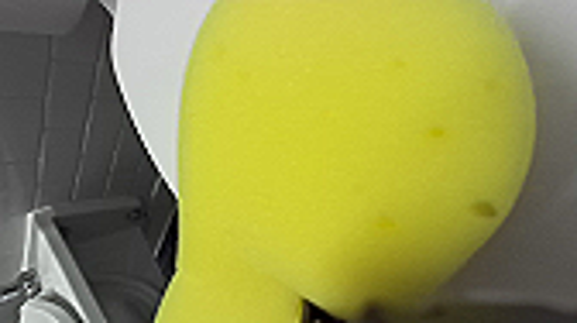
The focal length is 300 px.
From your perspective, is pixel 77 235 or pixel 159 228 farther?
pixel 159 228

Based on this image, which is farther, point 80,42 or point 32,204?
point 32,204

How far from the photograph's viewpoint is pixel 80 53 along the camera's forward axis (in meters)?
0.559

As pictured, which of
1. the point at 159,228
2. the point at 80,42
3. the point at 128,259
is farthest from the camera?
the point at 159,228

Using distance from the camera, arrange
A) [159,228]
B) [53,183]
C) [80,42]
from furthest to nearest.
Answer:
[159,228], [53,183], [80,42]

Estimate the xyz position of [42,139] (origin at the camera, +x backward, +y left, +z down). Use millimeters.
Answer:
(-619, 494, -52)

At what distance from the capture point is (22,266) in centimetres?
81.1

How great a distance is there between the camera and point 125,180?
85.8cm

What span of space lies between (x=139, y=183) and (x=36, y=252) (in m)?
0.293

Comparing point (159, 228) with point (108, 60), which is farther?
point (159, 228)

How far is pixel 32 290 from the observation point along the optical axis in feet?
2.461

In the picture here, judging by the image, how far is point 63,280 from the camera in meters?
0.645

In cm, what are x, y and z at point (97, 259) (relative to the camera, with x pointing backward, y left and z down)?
(-84.4, 51.6, 26.9)

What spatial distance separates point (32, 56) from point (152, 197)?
1.860 ft

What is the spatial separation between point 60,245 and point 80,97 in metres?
0.346

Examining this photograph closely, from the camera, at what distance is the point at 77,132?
66.0cm

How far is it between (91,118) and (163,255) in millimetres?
721

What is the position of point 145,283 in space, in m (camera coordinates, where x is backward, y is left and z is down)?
(-0.834, 0.375, 0.333)

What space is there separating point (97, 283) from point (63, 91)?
0.495m

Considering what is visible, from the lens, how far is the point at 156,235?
45.96 inches

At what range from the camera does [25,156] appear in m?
0.618

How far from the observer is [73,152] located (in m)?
0.688

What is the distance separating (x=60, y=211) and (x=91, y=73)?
380 millimetres
